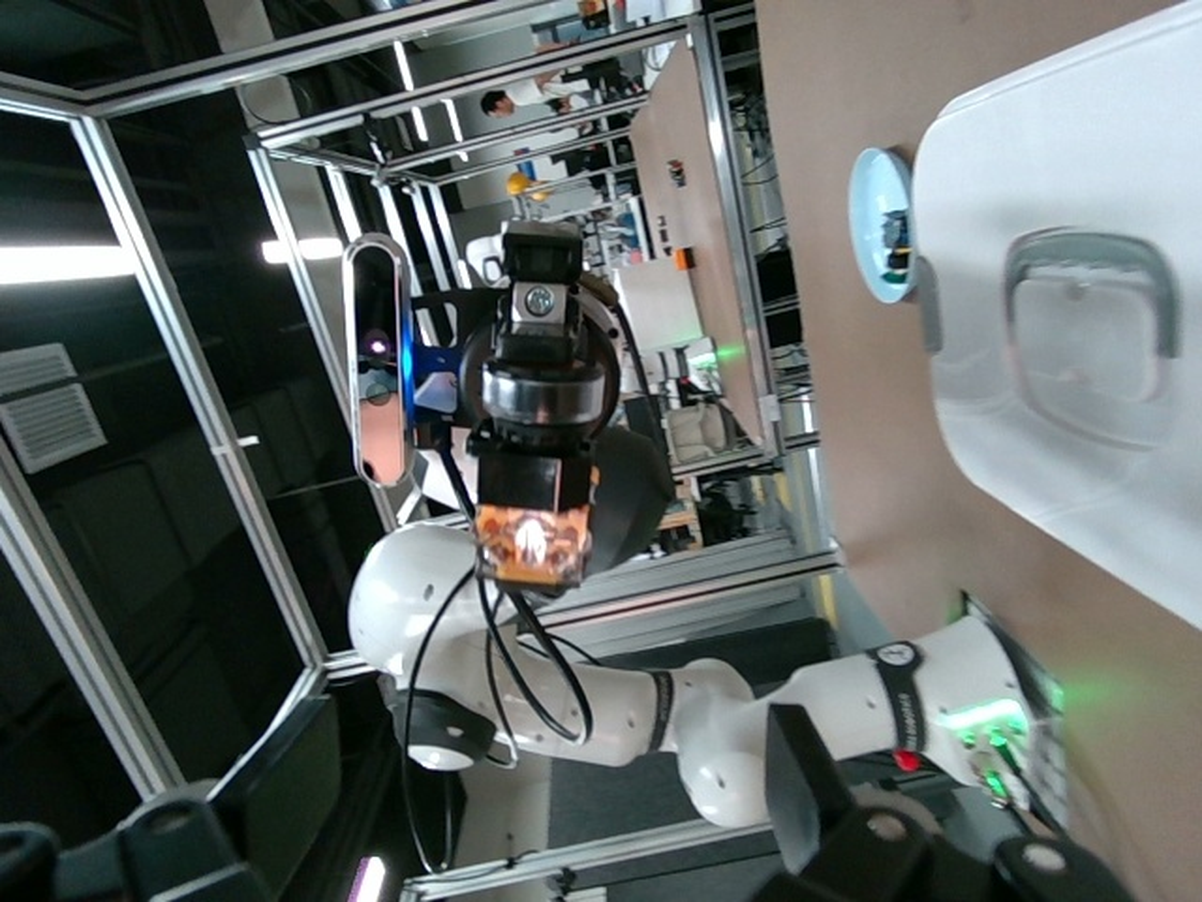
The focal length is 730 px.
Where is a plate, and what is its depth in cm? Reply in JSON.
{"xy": [878, 192], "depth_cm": 86.2}
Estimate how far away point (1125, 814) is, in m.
0.661
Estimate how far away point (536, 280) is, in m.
0.341
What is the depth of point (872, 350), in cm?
105.4
